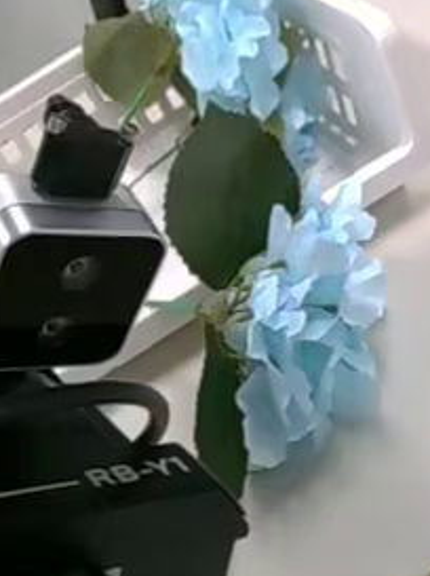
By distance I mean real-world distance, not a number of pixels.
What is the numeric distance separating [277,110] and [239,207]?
15.7 cm

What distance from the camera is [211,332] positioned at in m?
0.441

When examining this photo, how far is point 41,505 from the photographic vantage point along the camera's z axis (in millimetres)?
186

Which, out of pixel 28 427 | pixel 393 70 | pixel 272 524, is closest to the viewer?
pixel 28 427

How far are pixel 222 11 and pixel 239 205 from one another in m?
0.180

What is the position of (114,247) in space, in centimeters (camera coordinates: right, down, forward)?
(-2.2, -0.9, 18.2)

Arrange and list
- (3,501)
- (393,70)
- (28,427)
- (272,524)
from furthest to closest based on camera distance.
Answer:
(393,70) > (272,524) > (28,427) > (3,501)

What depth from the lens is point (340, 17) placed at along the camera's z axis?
1.787ft

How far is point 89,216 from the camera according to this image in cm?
18.2

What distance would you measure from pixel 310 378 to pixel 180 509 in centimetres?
23.9

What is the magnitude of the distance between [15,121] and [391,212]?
0.328 meters

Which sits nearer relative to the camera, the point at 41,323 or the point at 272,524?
the point at 41,323

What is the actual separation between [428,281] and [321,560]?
18.5 cm

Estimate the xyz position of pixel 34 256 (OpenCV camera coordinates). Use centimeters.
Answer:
(-3.8, -0.7, 17.3)

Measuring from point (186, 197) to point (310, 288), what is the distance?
8.5 cm

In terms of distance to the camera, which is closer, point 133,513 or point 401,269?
point 133,513

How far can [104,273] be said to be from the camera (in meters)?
0.186

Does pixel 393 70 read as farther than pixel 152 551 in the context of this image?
Yes

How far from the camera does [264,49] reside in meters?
0.585

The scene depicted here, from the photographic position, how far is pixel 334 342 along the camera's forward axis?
1.447 ft

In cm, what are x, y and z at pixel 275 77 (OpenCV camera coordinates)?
(4.3, -15.1, 58.8)

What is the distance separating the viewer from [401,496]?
0.421m

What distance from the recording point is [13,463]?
0.648 ft
